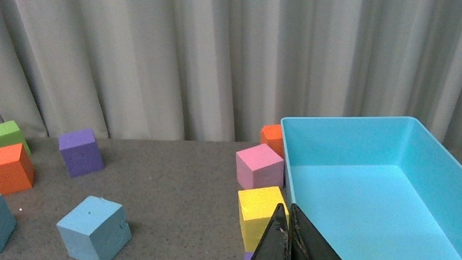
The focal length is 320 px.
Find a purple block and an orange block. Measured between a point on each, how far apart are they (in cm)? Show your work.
Purple block: at (79, 150), depth ≈ 57.8 cm
Orange block: at (14, 166), depth ≈ 53.8 cm
Gap across the image ≈ 9.5 cm
Depth gap = 57.8 − 53.8 = 4.0 cm
Straight-line distance = √(gap across the image² + depth gap²) = √(9.5² + 4.0²) = 10.3 cm
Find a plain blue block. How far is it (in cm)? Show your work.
Pixel: (94, 230)
Edges: (69, 254), (123, 208)
Span in the image = √((123 − 69)² + (254 − 208)²) = 71 px
Real span ≈ 9.5 cm
Depth = focal length × real span / span in the image = 320 × 9.5 / 71 = 42.8 cm
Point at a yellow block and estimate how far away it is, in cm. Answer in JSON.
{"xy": [257, 202], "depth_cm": 43.5}
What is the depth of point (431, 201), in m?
0.498
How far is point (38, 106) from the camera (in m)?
0.710
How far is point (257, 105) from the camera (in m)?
0.698
